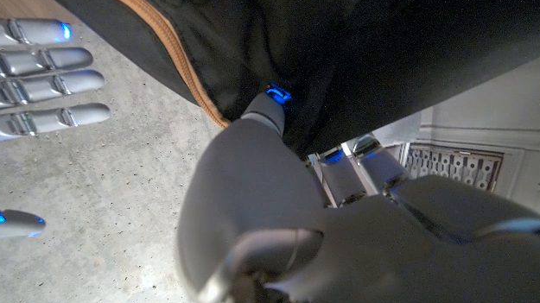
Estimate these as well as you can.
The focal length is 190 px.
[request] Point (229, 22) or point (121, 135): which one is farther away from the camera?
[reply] point (121, 135)
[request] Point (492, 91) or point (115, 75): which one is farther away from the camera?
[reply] point (115, 75)
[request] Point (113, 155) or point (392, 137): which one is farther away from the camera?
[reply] point (113, 155)
